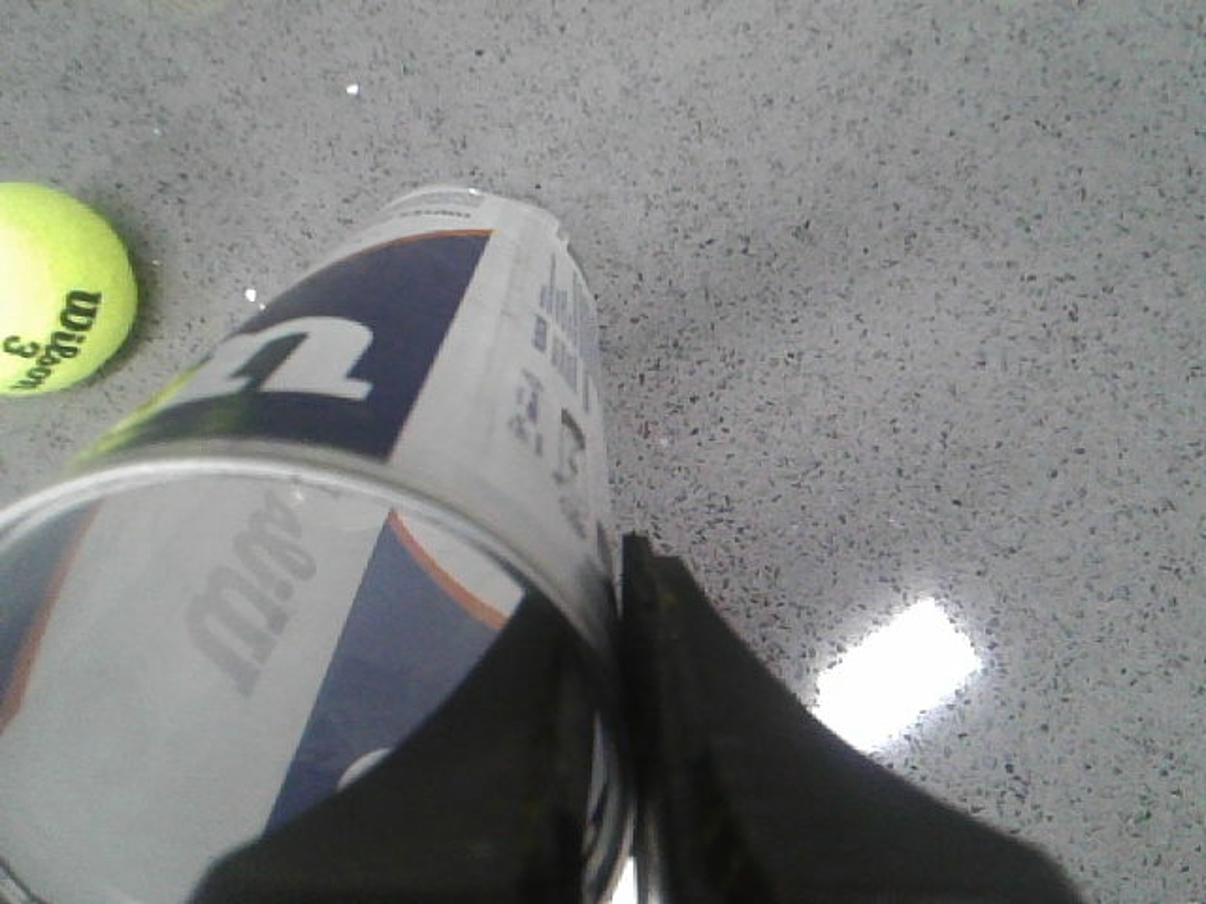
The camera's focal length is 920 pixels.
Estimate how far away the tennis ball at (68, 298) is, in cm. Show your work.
True span: about 5.9 cm
Endpoints: (68, 196), (68, 385)
Span in the image = 385 - 196 = 189 px
Distance = focal length * true span / span in the image = 920 * 5.9 / 189 = 28.7 cm
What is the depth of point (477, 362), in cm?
12.2
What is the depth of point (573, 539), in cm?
11.3
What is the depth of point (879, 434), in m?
0.30
